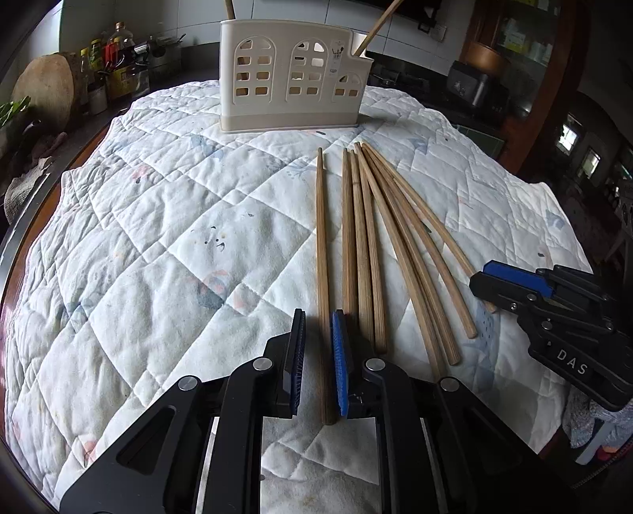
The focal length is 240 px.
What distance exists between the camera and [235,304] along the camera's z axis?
0.128 m

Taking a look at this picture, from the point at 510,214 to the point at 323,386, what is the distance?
313 mm

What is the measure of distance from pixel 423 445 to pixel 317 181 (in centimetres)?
19.7

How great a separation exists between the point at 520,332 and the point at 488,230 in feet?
0.379

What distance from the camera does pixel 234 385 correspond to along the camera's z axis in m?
0.063

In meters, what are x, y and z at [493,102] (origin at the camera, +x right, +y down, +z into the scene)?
(0.798, -0.702, 0.734)

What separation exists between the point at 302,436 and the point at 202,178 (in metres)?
0.207

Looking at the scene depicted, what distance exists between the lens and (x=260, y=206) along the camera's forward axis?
177 mm

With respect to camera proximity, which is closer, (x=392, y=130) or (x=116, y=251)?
(x=116, y=251)

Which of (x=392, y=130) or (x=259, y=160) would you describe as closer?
(x=259, y=160)

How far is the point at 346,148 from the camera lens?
0.821 feet

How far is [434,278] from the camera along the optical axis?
159 mm

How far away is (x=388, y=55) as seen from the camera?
0.895 metres

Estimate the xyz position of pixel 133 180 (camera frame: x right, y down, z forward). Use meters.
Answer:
(-0.185, -0.075, 0.183)

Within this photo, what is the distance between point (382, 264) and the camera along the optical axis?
6.26 inches

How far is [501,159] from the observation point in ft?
3.024

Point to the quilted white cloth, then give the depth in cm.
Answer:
(158, 237), 14.7 cm

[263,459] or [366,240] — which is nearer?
[263,459]
